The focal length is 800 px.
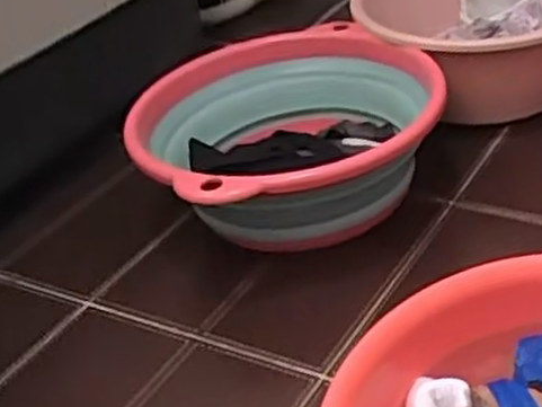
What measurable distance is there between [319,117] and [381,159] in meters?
0.27

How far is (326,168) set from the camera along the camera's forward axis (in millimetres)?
785

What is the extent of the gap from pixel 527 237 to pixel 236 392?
367 millimetres

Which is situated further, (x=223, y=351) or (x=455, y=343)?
(x=223, y=351)

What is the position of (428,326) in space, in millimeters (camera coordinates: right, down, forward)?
(127, 99, 630)

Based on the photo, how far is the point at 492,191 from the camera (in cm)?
94.6

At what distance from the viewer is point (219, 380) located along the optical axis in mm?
851

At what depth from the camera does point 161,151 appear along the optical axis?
1.04 metres

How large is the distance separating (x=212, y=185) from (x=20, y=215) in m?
0.34

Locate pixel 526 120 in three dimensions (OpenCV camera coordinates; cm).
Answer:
(34.0, -11.4, 103.2)

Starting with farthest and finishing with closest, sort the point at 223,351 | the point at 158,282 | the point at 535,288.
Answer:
the point at 158,282, the point at 223,351, the point at 535,288

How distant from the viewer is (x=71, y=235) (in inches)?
42.36

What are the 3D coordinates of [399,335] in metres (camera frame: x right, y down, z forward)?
(0.101, 0.105, 0.623)

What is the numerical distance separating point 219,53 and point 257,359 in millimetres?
419

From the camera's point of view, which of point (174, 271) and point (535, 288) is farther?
point (174, 271)

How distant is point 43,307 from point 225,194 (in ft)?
0.95

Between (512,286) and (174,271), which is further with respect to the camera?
(174,271)

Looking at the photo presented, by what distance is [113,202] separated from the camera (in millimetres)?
1114

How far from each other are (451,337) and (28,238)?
0.60 m

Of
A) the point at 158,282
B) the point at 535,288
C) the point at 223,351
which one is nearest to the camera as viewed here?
the point at 535,288

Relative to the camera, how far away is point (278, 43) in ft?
3.48

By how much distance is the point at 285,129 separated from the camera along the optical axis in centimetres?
107.7

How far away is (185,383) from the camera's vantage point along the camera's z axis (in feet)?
2.76
